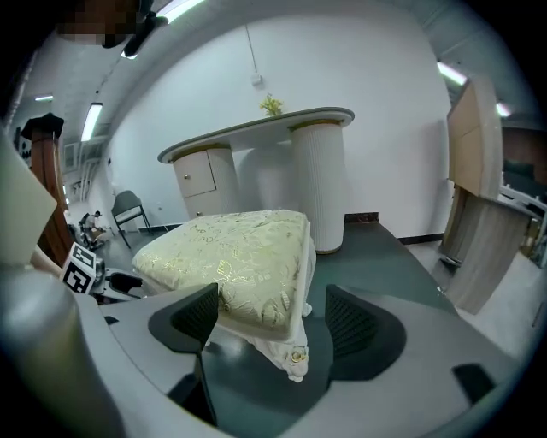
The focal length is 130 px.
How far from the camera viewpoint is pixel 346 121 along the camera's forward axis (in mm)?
470

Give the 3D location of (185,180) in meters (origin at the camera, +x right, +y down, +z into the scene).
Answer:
(-0.468, -0.230, 0.606)

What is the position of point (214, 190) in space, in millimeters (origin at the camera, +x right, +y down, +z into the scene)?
(-318, -178, 670)

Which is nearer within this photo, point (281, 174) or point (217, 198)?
point (217, 198)

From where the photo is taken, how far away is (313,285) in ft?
1.781

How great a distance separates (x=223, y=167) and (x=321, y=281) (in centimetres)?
78.9

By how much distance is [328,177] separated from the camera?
572 millimetres

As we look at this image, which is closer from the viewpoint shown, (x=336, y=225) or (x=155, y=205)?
(x=336, y=225)

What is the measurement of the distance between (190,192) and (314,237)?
0.741 meters

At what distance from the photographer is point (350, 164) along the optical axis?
2.792 ft

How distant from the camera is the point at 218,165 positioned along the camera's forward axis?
2.143 feet

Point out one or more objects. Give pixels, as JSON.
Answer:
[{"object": "black chair", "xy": [129, 210]}, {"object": "wooden panel", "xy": [470, 172]}, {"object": "stool", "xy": [235, 261]}]

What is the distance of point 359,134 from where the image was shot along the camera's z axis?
0.743 metres

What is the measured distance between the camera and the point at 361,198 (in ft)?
3.048

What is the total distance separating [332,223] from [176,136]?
5.571ft

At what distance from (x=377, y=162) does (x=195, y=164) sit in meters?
1.244

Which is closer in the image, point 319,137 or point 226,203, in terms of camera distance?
point 319,137

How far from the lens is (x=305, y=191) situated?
662 mm
